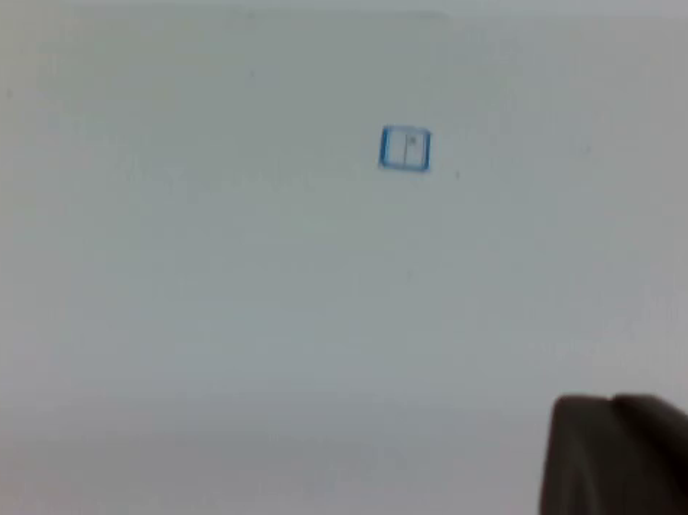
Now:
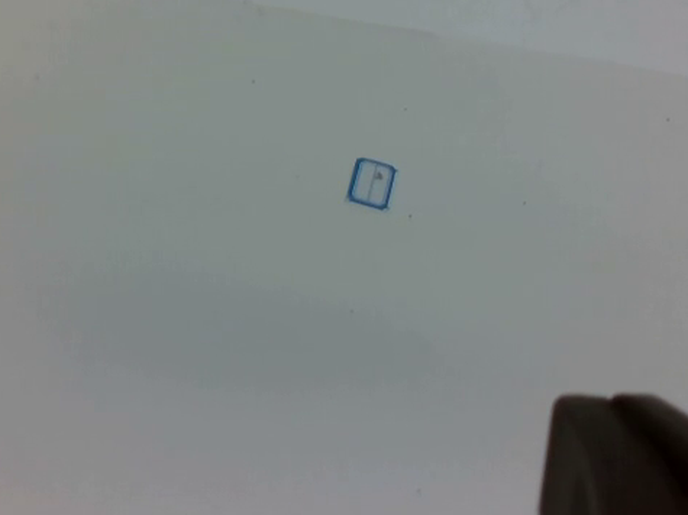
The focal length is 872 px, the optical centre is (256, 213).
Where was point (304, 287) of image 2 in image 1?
[346, 256]
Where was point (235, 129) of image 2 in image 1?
[237, 117]
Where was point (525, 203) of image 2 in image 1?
[587, 147]
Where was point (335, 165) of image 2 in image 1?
[358, 136]
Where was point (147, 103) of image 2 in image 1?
[134, 105]
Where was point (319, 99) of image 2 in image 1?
[327, 80]
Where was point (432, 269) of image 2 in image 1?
[496, 222]
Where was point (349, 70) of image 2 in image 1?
[356, 52]
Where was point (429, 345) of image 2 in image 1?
[513, 298]
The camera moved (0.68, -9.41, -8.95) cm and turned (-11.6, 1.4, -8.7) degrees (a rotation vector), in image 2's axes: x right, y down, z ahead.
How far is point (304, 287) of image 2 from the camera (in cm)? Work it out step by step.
In image 1: (346, 256)
Lens distortion: small
Corrected for the turn = (346, 256) rotated by (11.6, -1.4, 8.7) degrees = (331, 91)
Parallax in y = 91 - 287 = -196 px
Pixels from centre = 91 - 213 = -122 px
Depth = (focal length * move down - pixels from centre * move ahead) / parallax = (872 * (-9.41) - (-122) * (-8.95)) / (-196) = (-8205.52 - 1091.9) / (-196) = -9297.42 / (-196) = 47.4 cm
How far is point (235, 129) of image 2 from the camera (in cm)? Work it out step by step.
In image 1: (237, 117)
Lens distortion: small
Corrected for the turn = (237, 117) rotated by (11.6, -1.4, 8.7) degrees = (244, -71)
Parallax in y = -71 - 129 = -200 px
Pixels from centre = -71 - 213 = -284 px
Depth = (focal length * move down - pixels from centre * move ahead) / parallax = (872 * (-9.41) - (-284) * (-8.95)) / (-200) = (-8205.52 - 2541.8) / (-200) = -10747.32 / (-200) = 53.7 cm
